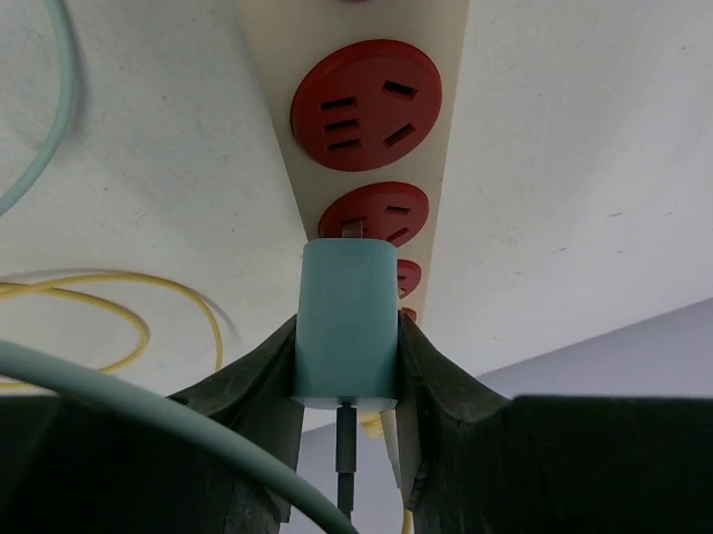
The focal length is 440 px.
To drag a selection box from the center of the cream power strip @ (446, 67) to the center of the teal plug @ (347, 323) in top-origin pixel coordinates, would the y displacement be positive or negative? Answer: positive
Rotate this image 180 degrees: would the teal plug @ (347, 323) then appear lower than the cream power strip @ (446, 67)? Answer: no
